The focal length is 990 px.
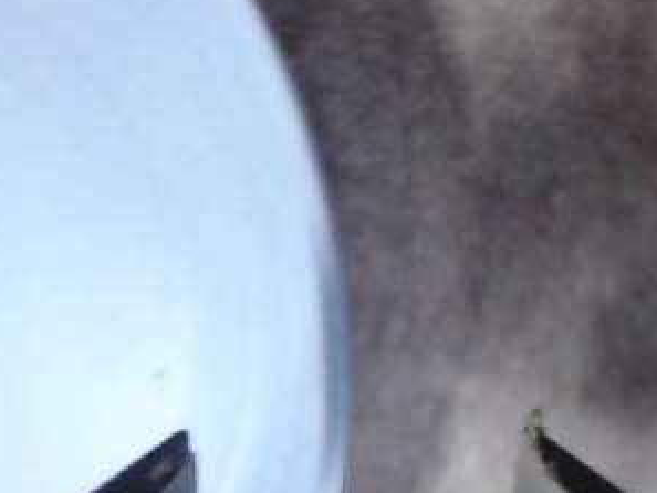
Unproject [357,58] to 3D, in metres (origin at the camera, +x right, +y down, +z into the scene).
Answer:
(0.004, -0.029, 0.155)

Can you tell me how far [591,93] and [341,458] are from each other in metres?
0.07

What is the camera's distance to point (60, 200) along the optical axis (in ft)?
0.57

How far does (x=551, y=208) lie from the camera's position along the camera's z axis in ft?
0.47

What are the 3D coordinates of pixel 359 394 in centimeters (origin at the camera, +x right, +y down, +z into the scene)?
(0.5, 2.5, 16.4)

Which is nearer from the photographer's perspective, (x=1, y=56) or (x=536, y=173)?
(x=536, y=173)

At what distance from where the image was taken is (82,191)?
0.17m

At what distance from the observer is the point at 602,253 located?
142 mm

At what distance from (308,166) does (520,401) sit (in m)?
0.05

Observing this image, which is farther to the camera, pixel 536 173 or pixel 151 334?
pixel 151 334

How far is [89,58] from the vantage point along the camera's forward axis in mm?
164

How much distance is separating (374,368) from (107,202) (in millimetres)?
52

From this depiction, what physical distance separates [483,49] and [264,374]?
60 millimetres

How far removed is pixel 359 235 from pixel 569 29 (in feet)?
0.15

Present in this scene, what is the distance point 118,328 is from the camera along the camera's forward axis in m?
0.17

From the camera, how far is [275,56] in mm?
156

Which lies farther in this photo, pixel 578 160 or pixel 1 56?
pixel 1 56

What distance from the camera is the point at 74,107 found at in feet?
0.55

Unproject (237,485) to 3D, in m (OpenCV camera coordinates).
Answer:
(-0.014, 0.038, 0.160)

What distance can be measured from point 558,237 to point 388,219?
1.08 inches

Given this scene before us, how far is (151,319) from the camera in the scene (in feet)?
0.55
